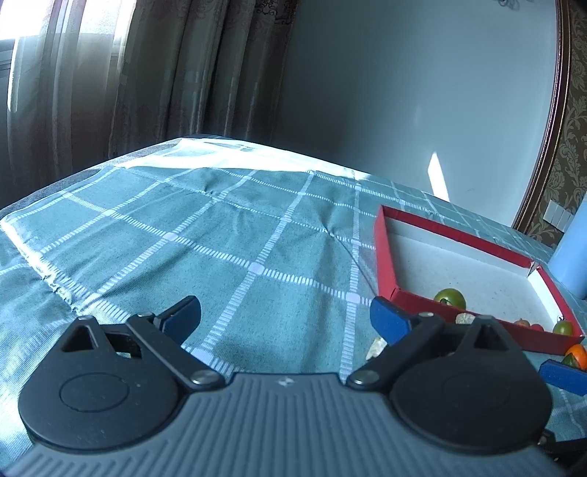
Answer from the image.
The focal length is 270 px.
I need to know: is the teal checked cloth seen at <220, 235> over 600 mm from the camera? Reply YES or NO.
NO

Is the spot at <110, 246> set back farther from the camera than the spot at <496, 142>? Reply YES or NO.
NO

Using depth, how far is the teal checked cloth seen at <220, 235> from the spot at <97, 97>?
651 mm

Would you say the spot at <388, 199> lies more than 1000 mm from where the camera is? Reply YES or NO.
NO

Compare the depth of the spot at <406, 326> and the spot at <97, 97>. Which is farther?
the spot at <97, 97>

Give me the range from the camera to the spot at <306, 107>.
1161 mm

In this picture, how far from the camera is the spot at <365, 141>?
1099 mm

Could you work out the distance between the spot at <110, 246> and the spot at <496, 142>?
1227 mm

